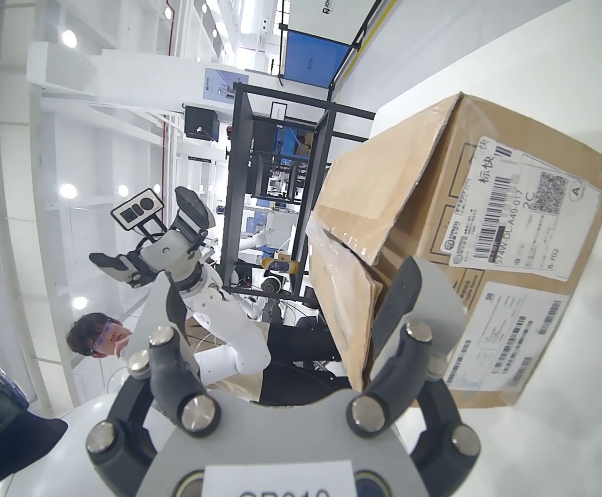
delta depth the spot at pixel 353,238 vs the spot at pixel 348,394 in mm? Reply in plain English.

In this image, the spot at pixel 353,238 is behind the spot at pixel 348,394 by roughly 130mm.

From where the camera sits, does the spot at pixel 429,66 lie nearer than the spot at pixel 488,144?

No

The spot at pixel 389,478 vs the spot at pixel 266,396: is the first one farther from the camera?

No

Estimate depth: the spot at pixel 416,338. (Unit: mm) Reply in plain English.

The z-distance from the camera to the spot at pixel 416,338 is 68mm.

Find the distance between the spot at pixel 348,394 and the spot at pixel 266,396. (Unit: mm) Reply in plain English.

From the spot at pixel 348,394 to the spot at pixel 266,396 it is 938mm.

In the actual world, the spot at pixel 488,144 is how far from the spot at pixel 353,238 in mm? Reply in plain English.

distance from the spot at pixel 488,144 to the spot at pixel 353,238 is roughly 112mm

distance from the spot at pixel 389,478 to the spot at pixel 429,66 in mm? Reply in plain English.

distance from the spot at pixel 389,478 to the spot at pixel 429,66 is roughly 2120mm

